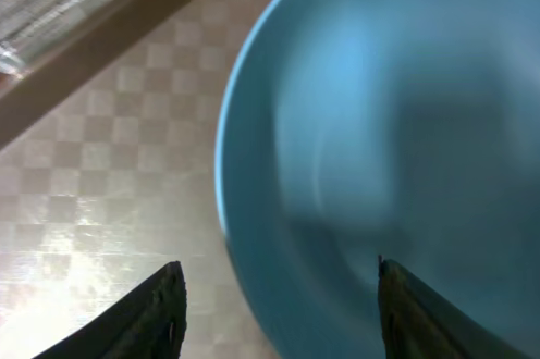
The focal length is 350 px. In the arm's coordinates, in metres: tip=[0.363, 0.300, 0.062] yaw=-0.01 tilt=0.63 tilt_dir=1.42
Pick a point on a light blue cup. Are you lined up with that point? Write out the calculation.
Light blue cup: pixel (421, 139)
Spot straight below the gripper: (264, 275)
Error right in the image ≈ 0.080 m
Error up in the image ≈ 0.061 m
Image right, in the arm's axes = (cos(yaw), sin(yaw)) = (cos(-0.01), sin(-0.01)) = (1.000, -0.010)
Image up, in the arm's axes = (-sin(yaw), cos(yaw)) = (0.010, 1.000)
Move = error right * image right + error up * image up = 0.080 * (1.000, -0.010) + 0.061 * (0.010, 1.000) = (0.081, 0.060) m
Target = tip + move = (0.363, 0.300) + (0.081, 0.060) = (0.444, 0.360) m
Distance to move = sqrt(0.081^2 + 0.060^2) = 0.101 m
Lined up (within 0.02 m)? 0.101 >= 0.02, so no
